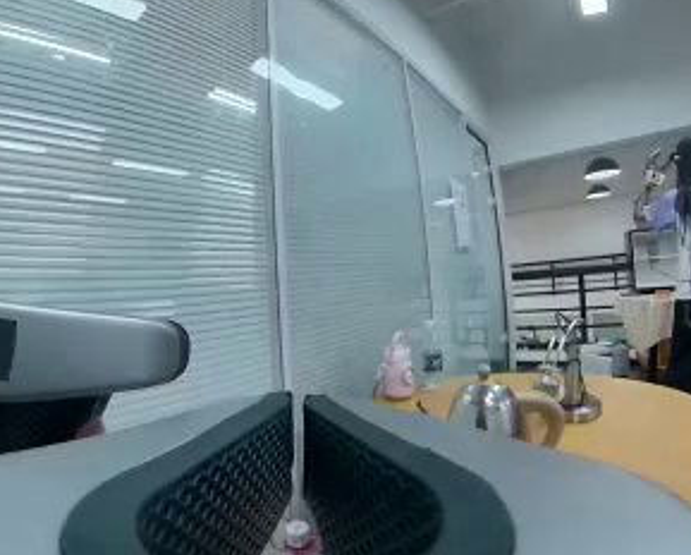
Depth to the point at column 58, row 118, please. (Unit: meters) -> Somewhere near 0.6 m.
the point at column 620, row 331 further than 2 m from cam -> Yes.
From where this photo was taken, how far away is the point at column 405, row 132 in meters? -> About 1.8 m.
If I drew a straight line from the point at column 448, row 259 to the point at column 56, row 166, how long would it be in meters? -> Approximately 2.0 m.
Roughly how far is the point at column 58, row 118 from the point at column 620, row 331 in the actual scene in meters? -> I'd say 4.2 m.
If I'm looking through this camera, how far away is the point at column 161, row 44 in meters? -> Roughly 0.7 m from the viewpoint.
